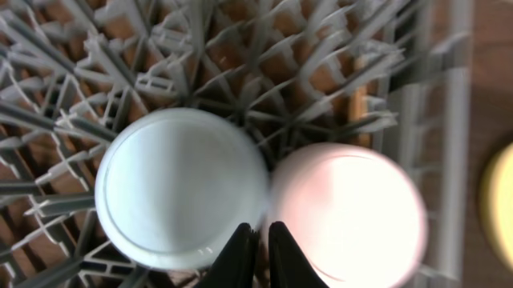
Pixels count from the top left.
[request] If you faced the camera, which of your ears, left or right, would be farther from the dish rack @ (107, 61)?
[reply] left
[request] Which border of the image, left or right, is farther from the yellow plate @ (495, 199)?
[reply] left
